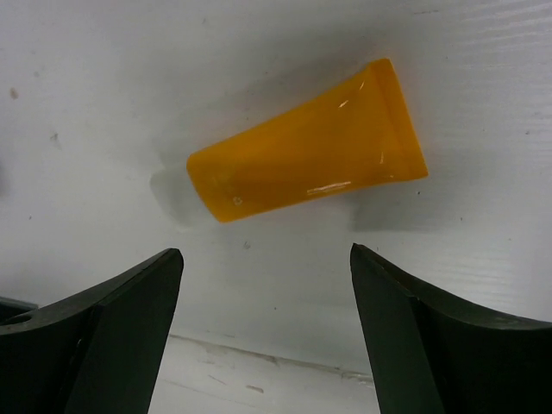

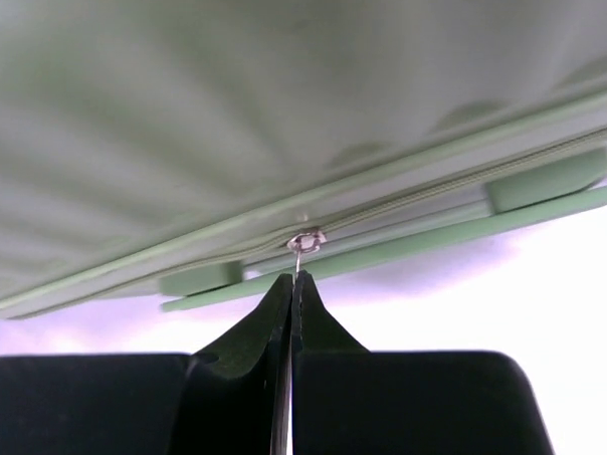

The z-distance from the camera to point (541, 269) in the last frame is 0.231 meters.
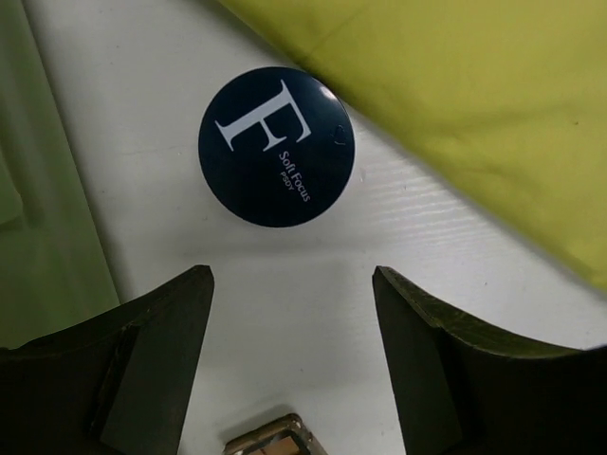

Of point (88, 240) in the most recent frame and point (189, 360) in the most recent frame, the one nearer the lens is point (189, 360) in the most recent frame.
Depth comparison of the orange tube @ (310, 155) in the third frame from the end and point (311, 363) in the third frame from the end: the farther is point (311, 363) in the third frame from the end.
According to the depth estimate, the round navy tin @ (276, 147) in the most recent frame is 0.147 meters from the camera.
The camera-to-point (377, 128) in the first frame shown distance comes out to 0.119 meters.
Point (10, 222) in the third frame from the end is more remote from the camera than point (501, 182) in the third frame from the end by 0.127 meters.
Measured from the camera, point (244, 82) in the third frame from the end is 0.132 meters away.
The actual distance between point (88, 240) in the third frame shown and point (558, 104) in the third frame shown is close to 0.193 meters.
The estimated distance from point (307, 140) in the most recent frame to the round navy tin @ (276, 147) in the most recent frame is 0.013 meters.
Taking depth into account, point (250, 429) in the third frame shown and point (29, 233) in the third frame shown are 0.158 meters apart.
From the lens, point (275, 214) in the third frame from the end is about 0.168 meters away.
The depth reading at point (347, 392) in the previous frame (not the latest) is 0.031 meters.
